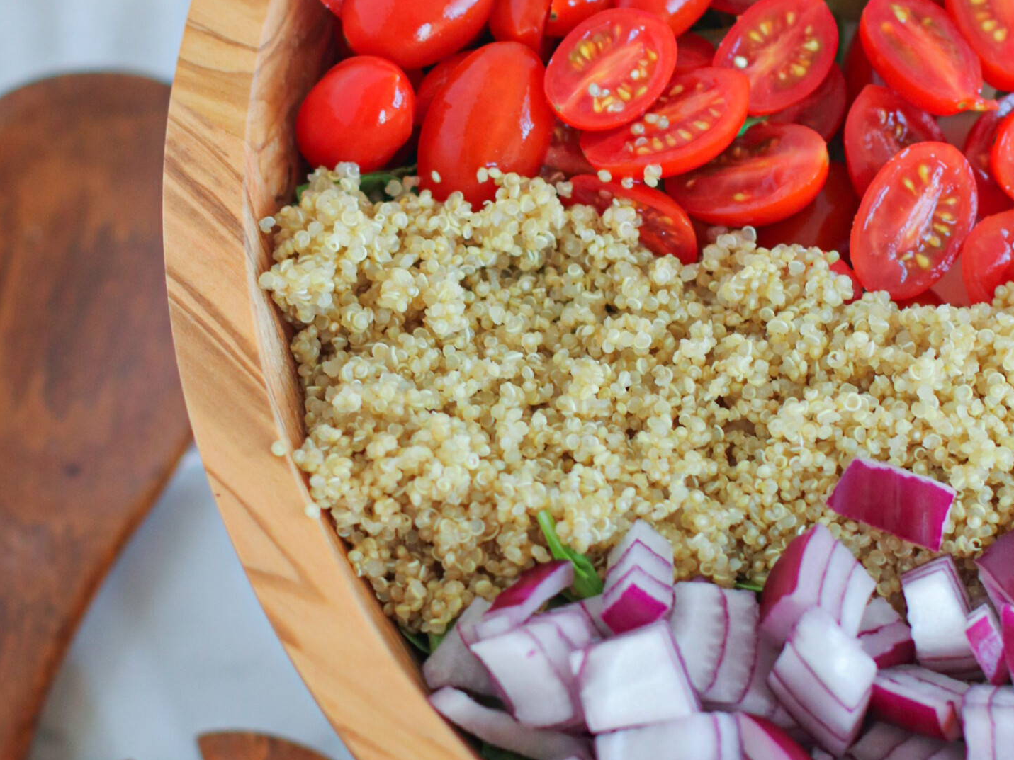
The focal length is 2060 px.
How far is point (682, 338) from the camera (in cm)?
35.9
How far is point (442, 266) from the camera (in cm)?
35.1
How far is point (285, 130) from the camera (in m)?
0.370
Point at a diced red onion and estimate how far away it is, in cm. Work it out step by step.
Pixel: (824, 679)
Endpoints: (808, 608), (840, 751)
Size in pixels = √((840 − 808)² + (751 − 608)²) = 147 px
Physical size ≈ 2.3 cm
Distance = focal length × physical size / size in pixels = 2060 × 2.3 / 147 = 32.2 cm
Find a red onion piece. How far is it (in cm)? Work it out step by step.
Pixel: (893, 501)
Endpoints: (836, 483), (947, 519)
Size in pixels = √((947 − 836)² + (519 − 483)²) = 117 px
Physical size ≈ 1.9 cm
Distance = focal length × physical size / size in pixels = 2060 × 1.9 / 117 = 33.5 cm
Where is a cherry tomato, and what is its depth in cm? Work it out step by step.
Pixel: (485, 124)
Endpoints: (439, 198), (530, 49)
Size in pixels = √((530 − 439)² + (198 − 49)²) = 175 px
Physical size ≈ 3.1 cm
Distance = focal length × physical size / size in pixels = 2060 × 3.1 / 175 = 36.5 cm
